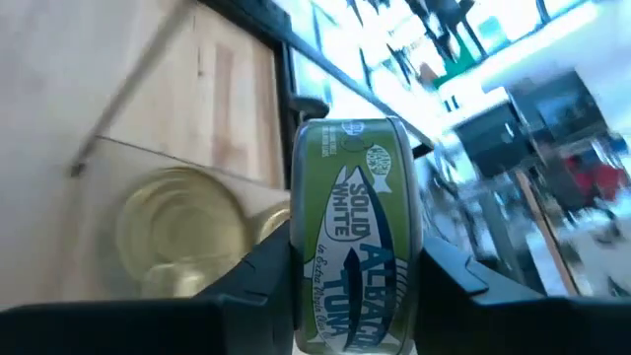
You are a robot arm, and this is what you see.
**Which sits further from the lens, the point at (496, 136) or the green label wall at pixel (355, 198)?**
The point at (496, 136) is farther.

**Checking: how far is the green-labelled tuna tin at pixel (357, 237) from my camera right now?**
About 0.080 m from the camera.

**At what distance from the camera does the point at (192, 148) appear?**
The point at (192, 148) sits about 0.302 m away.

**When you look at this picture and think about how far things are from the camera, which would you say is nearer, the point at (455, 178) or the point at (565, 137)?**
It's the point at (565, 137).

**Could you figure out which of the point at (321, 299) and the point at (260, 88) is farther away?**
The point at (260, 88) is further away.

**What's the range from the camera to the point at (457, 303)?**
It's about 0.064 m away.

